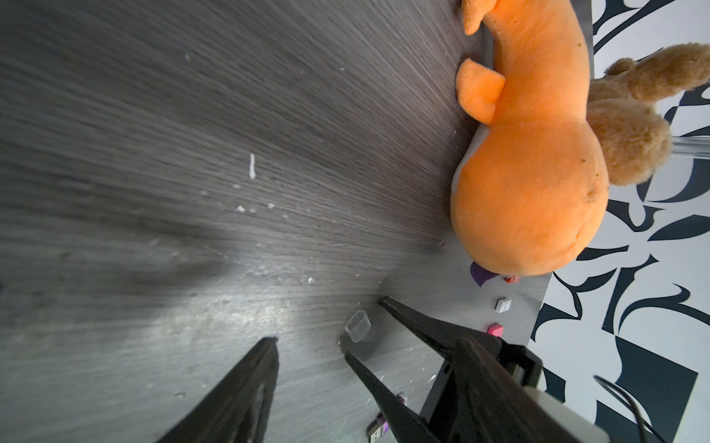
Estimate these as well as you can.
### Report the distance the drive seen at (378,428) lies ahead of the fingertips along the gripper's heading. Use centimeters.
5.5 centimeters

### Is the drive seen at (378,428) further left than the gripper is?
nope

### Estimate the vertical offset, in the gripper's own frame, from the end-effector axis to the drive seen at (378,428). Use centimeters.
17.6 centimeters down

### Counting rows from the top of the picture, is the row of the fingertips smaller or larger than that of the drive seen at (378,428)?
smaller

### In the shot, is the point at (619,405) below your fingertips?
yep

